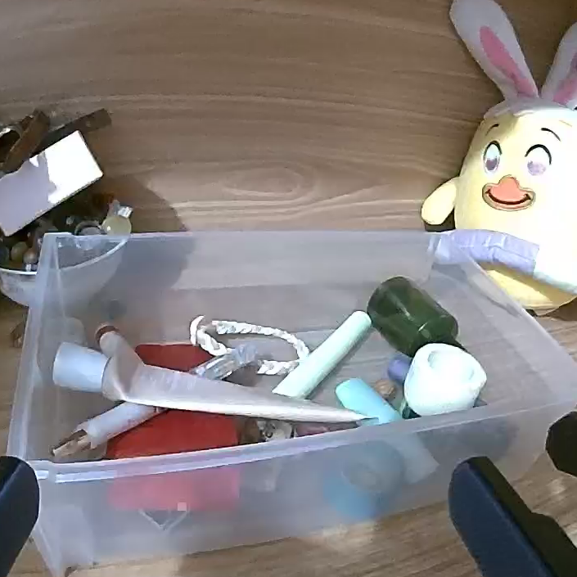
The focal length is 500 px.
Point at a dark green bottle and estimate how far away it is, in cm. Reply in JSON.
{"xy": [411, 315], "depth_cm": 30.4}
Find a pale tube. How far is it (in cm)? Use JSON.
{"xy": [213, 393], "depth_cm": 22.2}
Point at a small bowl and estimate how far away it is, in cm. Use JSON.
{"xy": [14, 279], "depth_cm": 28.4}
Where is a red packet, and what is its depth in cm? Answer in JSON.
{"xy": [176, 434], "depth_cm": 21.1}
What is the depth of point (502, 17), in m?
0.332
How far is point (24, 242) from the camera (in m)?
0.295
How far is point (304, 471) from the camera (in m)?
0.177
